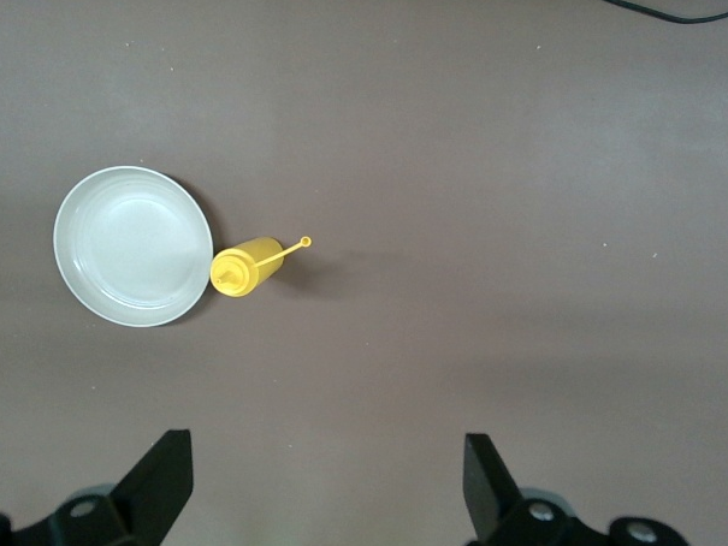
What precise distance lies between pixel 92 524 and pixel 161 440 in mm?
37

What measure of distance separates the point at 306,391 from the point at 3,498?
47.0 centimetres

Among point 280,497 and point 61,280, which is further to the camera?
point 280,497

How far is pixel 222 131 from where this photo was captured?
56.2 centimetres

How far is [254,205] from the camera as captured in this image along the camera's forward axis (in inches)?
22.72

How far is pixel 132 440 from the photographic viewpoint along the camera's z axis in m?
0.64

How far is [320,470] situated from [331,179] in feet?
1.29

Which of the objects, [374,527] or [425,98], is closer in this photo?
[425,98]

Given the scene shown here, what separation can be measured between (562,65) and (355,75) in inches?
9.53

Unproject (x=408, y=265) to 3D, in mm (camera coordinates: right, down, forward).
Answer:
(56, -10, 585)

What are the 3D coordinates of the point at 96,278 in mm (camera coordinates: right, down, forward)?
(-342, 7, 592)

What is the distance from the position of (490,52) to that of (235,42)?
0.980 ft

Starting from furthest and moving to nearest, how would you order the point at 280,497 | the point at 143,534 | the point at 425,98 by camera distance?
1. the point at 280,497
2. the point at 425,98
3. the point at 143,534

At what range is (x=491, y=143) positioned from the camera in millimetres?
558

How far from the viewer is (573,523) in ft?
0.33

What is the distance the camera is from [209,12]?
0.54m

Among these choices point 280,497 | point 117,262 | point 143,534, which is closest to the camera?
point 143,534

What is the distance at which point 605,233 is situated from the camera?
1.882 feet

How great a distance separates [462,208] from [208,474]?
1.638ft

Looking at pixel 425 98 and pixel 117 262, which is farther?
pixel 117 262

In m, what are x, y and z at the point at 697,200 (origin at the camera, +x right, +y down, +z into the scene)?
(0.407, -0.089, 0.564)

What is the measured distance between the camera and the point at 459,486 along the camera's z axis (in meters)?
0.64

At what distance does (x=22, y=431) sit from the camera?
640mm
